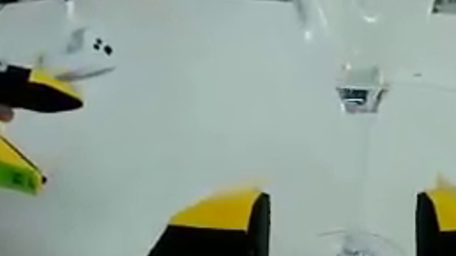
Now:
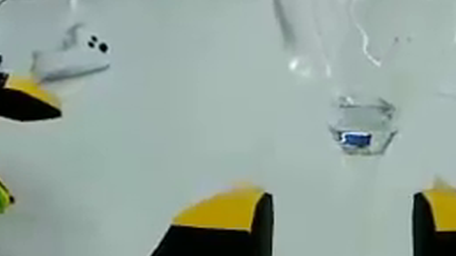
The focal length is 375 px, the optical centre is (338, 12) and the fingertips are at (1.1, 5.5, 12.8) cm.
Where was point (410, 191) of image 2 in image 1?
[414, 189]
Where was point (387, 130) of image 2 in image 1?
[379, 86]
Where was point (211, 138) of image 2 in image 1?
[217, 128]
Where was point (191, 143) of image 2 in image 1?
[200, 133]
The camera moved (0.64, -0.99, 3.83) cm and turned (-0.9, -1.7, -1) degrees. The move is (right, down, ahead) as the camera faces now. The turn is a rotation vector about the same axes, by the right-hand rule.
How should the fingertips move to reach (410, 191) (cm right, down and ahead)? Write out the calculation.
Match in image 1: (414, 189)
Lens distortion: too large to triangulate
Estimated depth ≈ 26.6 cm
Right of the camera ≈ 5.7 cm
Down from the camera ≈ 14.0 cm
From the fingertips = (right, down, depth) − fingertips = (5.7, 14.0, 26.6) − (1.1, 5.5, 12.8) = (4.6, 8.5, 13.8) cm
If I closed now, would that point be between the fingertips? no
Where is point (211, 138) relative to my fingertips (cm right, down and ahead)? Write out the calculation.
Match in image 1: (217, 128)
Lens distortion: too large to triangulate
Estimated depth ≈ 33.6 cm
Right of the camera ≈ -12.4 cm
Down from the camera ≈ 12.3 cm
From the fingertips = (right, down, depth) − fingertips = (-12.4, 12.3, 33.6) − (1.1, 5.5, 12.8) = (-13.5, 6.8, 20.8) cm
If I closed now, would that point be between the fingertips? no
